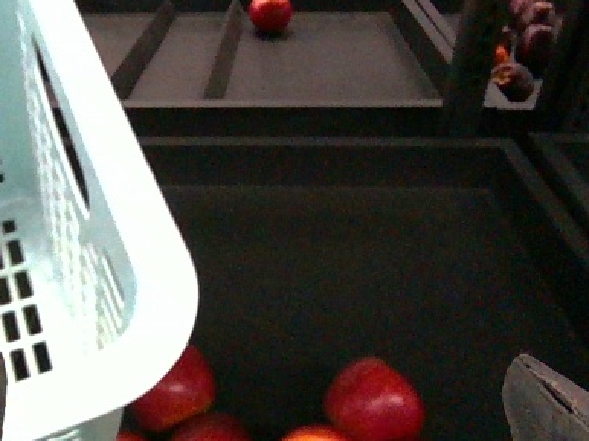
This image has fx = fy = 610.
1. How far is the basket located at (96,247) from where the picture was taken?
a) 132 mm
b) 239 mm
b)
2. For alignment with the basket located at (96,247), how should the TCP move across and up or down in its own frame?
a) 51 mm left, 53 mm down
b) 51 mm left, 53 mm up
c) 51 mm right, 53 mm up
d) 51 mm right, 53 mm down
a)
